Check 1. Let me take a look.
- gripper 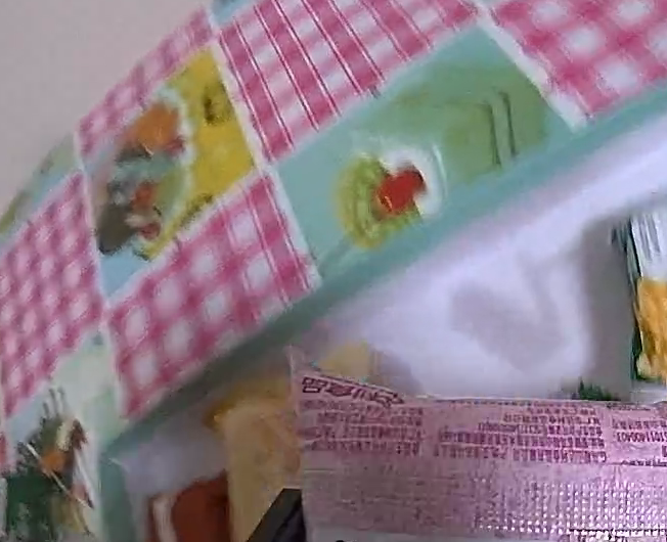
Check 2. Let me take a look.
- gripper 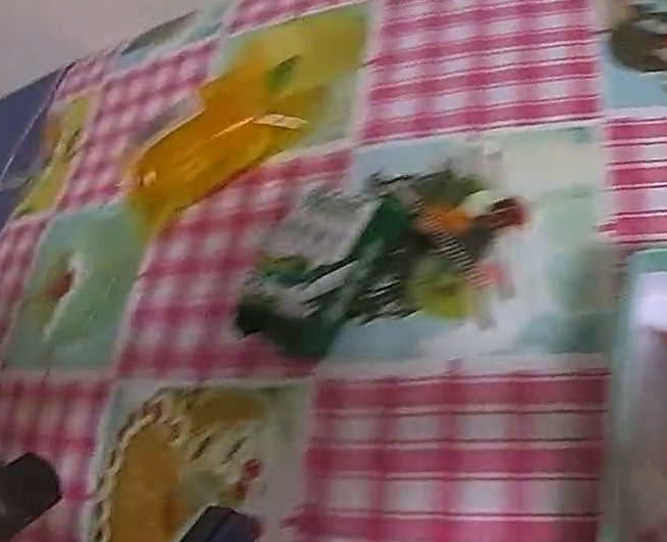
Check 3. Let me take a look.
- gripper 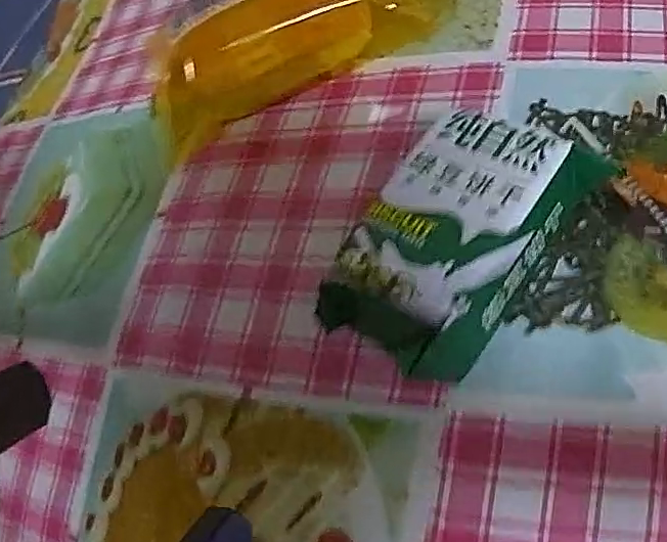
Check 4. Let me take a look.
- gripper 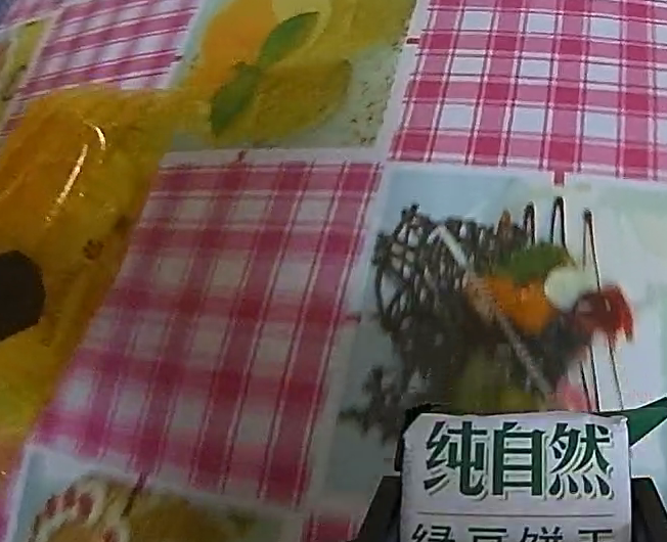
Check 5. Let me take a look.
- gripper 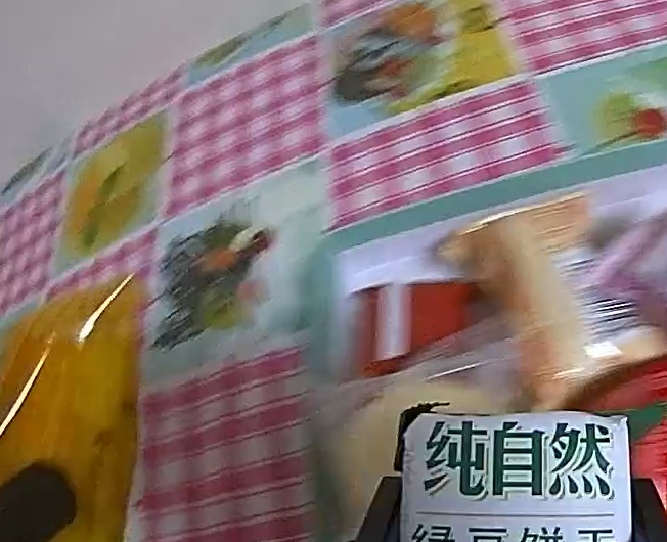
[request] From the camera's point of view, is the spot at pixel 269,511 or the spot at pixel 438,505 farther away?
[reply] spot at pixel 269,511
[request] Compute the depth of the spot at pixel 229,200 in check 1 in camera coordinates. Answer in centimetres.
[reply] 31.0
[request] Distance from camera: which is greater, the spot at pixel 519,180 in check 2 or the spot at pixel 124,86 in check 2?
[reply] spot at pixel 124,86 in check 2
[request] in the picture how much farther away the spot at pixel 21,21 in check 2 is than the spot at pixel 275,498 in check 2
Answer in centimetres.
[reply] 28.4
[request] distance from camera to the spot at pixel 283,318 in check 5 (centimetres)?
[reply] 31.8
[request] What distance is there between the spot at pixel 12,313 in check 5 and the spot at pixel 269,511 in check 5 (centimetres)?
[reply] 31.8
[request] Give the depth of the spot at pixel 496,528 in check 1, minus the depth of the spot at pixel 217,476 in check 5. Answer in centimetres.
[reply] -19.4
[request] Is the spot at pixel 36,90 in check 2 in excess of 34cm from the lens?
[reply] yes
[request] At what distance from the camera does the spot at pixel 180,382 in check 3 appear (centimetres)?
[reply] 20.1
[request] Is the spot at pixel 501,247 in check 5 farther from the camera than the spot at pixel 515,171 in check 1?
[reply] yes
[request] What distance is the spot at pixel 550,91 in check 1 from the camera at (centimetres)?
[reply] 23.2
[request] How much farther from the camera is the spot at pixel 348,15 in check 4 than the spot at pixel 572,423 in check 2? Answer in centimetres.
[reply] 6.2
